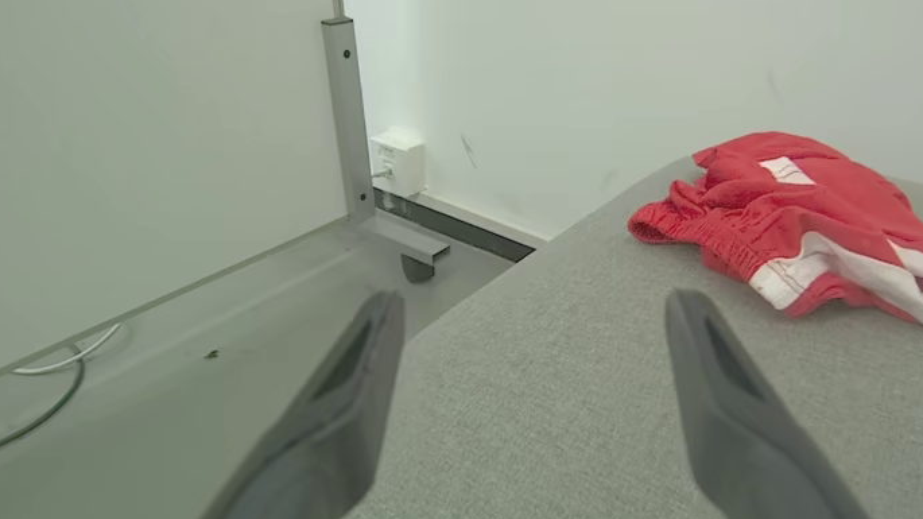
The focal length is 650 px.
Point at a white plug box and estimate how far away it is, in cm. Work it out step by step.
Position in the image: (396, 146)
Opposite edges: (397, 128), (400, 194)
Span in the image = √((400 − 397)² + (194 − 128)²) = 66 px
Actual span ≈ 11.1 cm
Distance = focal length × actual span ÷ span in the image = 650 × 11.1 ÷ 66 = 109.3 cm
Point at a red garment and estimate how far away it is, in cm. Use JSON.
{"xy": [803, 227], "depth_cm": 33.9}
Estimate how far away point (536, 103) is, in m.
0.938
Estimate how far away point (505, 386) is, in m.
0.321
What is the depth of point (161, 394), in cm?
79.0
